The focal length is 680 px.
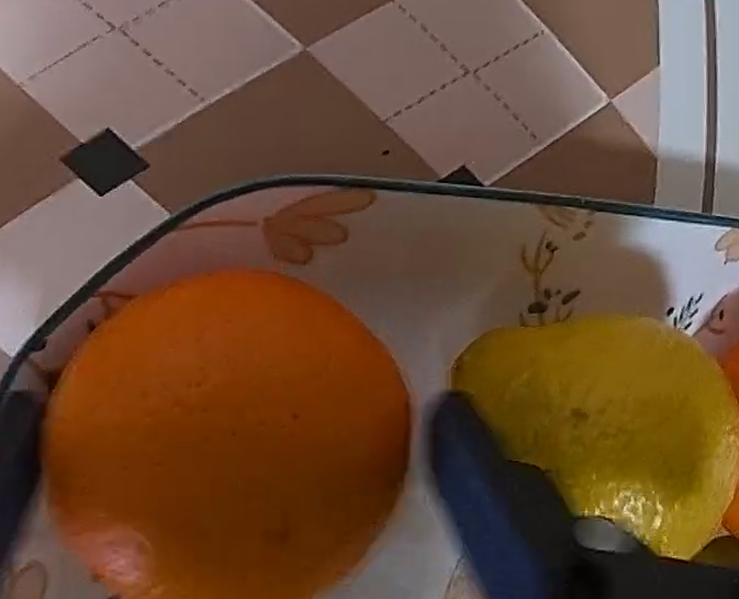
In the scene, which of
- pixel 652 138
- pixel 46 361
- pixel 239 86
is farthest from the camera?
pixel 652 138

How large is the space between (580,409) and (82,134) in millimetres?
116

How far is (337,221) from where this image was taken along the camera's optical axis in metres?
0.130

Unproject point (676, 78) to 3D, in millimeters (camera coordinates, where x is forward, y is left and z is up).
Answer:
(176, -93, 60)

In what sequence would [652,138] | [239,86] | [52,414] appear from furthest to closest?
[652,138] > [239,86] > [52,414]

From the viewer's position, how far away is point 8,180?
0.132 m

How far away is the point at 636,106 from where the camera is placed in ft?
0.566

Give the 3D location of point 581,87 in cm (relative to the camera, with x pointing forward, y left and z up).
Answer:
(16.7, -5.8, 5.4)

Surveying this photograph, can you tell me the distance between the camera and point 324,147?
0.493ft

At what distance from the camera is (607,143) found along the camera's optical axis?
0.171m

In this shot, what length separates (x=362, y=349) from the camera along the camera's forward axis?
0.355 feet

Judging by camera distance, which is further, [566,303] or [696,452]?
[566,303]

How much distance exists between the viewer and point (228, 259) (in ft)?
0.418

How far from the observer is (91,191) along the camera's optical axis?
137 mm

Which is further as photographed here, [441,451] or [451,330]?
[451,330]

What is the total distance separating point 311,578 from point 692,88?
0.167m

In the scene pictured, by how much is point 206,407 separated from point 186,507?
1.5 cm

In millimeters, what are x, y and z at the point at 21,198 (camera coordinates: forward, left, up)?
(133, 76, 22)

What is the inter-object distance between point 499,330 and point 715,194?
94 millimetres

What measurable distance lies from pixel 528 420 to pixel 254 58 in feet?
0.316

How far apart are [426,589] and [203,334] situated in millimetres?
112

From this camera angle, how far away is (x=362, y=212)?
0.423 ft

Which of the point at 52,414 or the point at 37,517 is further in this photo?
the point at 37,517
